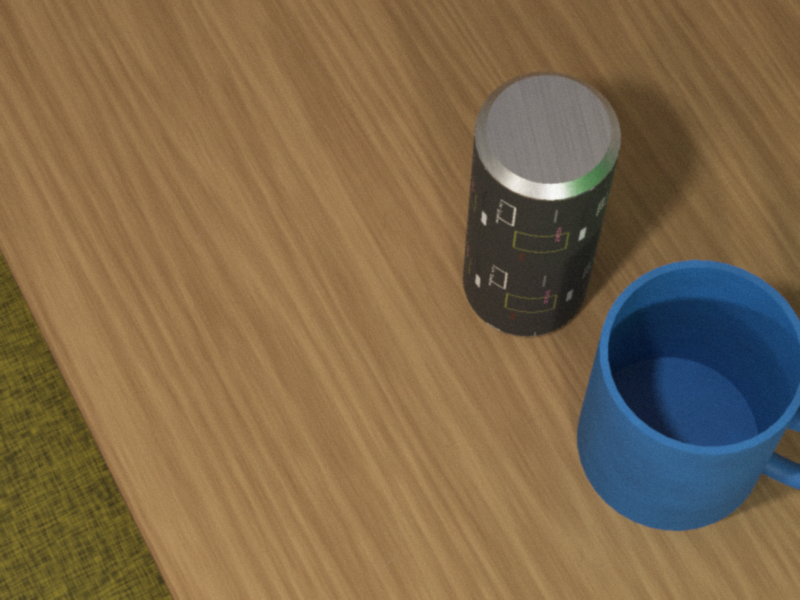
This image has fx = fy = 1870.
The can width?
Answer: 0.052 m
